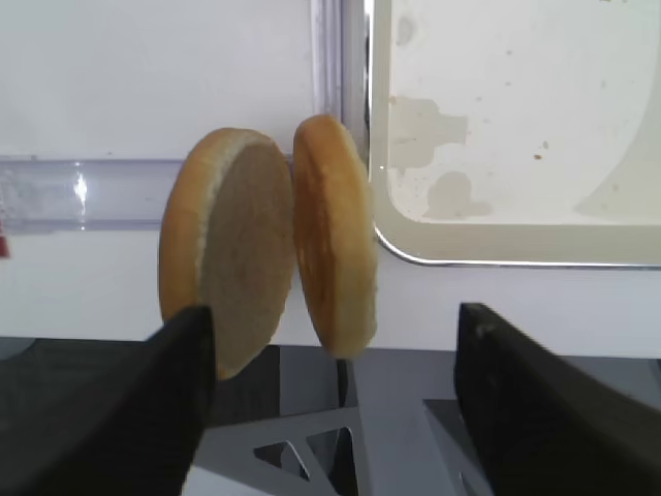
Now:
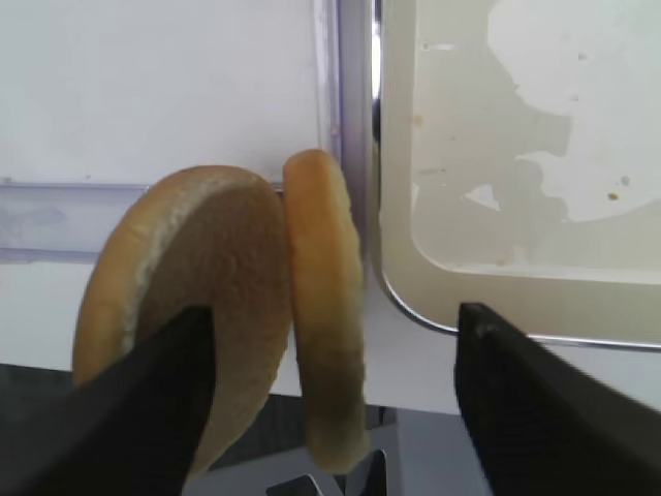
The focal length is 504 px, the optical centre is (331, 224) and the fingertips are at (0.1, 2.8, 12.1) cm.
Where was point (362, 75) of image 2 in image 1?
[347, 68]
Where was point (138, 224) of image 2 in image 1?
[203, 158]
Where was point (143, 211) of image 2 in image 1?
[205, 149]
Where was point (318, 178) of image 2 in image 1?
[333, 130]
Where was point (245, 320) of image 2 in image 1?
[263, 256]
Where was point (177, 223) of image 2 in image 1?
[230, 160]
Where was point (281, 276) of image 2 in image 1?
[286, 228]
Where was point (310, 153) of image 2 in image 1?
[321, 116]
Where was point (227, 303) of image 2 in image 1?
[253, 239]
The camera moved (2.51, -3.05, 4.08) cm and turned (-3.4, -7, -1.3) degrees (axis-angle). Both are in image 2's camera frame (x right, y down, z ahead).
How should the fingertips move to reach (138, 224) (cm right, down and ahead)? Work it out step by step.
Match in image 1: (203, 158)
Lens distortion: small
Without the rotation = (203, 158) rotated by (3.4, 7, 1.3) degrees = (268, 127)
Parallax in x = 268 - 138 = 130 px
Pixels from centre = 268 - 331 = -63 px
Depth = (focal length × move right - pixels from centre × move ahead) / parallax = (504 × 2.51 - (-63) × 4.08) / 130 = (1265.04 - (-257.04)) / 130 = 1522.08 / 130 = 11.7 cm
Right of the camera = (x - centre x) × depth / focal length = (138 - 331) × 11.7 / 504 = -4.5 cm
Down from the camera = (y - centre y) × depth / focal length = (224 - 224) × 11.7 / 504 = 0.0 cm
Offset = (right, down, depth) - fingertips = (-4.5, 0.0, 11.7) - (0.1, 2.8, 12.1) = (-4.6, -2.8, -0.4) cm
Between the fingers? no
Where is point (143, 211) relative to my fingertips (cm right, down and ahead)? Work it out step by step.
Match in image 1: (205, 149)
Lens distortion: small
Without the rotation = (205, 149) rotated by (3.4, 7, 1.3) degrees = (270, 118)
Parallax in x = 270 - 143 = 127 px
Pixels from centre = 270 - 331 = -61 px
Depth = (focal length × move right - pixels from centre × move ahead) / parallax = (504 × 2.51 - (-61) × 4.08) / 127 = (1265.04 - (-248.88)) / 127 = 1513.92 / 127 = 11.9 cm
Right of the camera = (x - centre x) × depth / focal length = (143 - 331) × 11.9 / 504 = -4.4 cm
Down from the camera = (y - centre y) × depth / focal length = (211 - 224) × 11.9 / 504 = -0.3 cm
Offset = (right, down, depth) - fingertips = (-4.4, -0.3, 11.9) - (0.1, 2.8, 12.1) = (-4.5, -3.1, -0.2) cm
Between the fingers? no
